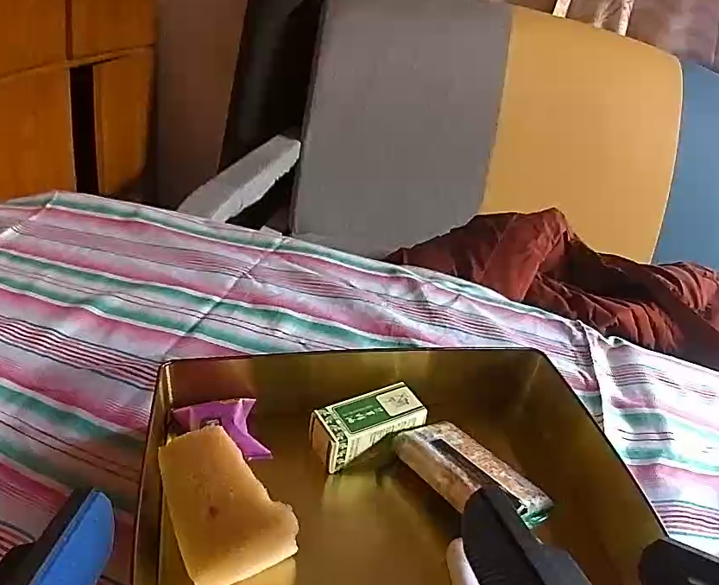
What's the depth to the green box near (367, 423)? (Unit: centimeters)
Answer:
32.3 cm
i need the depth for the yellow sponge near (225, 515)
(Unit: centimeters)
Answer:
22.7 cm
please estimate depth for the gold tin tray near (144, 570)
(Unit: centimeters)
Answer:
20.3 cm
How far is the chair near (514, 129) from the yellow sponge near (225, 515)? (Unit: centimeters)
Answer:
93.0 cm
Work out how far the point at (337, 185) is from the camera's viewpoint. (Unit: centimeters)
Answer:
107.0 cm
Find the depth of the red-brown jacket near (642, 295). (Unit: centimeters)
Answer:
63.1 cm
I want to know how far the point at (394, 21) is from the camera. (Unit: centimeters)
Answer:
97.3 cm
